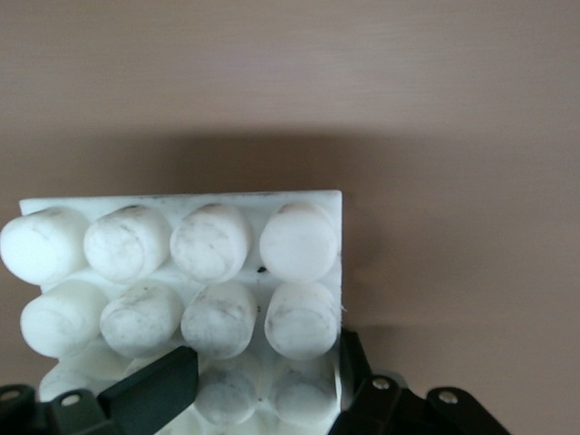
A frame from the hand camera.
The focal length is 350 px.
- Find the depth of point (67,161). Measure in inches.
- 5.6 inches
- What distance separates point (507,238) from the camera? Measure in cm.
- 14.0 centimetres
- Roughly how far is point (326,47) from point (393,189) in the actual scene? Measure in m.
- 0.059 metres
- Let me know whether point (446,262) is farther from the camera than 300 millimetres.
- nope
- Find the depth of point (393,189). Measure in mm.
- 138 millimetres
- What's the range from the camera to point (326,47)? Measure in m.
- 0.126 metres
